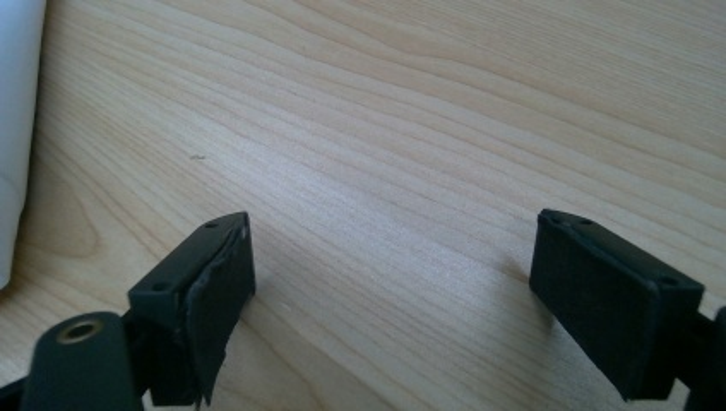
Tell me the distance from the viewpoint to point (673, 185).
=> The camera is 12.1 cm from point (673, 185).
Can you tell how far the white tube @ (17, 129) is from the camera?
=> I'd say 11.0 cm.
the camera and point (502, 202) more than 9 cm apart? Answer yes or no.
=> Yes
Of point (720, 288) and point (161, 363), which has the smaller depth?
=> That would be point (161, 363).
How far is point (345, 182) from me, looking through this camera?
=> The camera is 12.1 cm from point (345, 182).
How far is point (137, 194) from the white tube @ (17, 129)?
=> About 3.7 cm apart.
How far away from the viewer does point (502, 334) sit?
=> It's 9.9 cm away.
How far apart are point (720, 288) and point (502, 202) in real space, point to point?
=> 6.4 cm
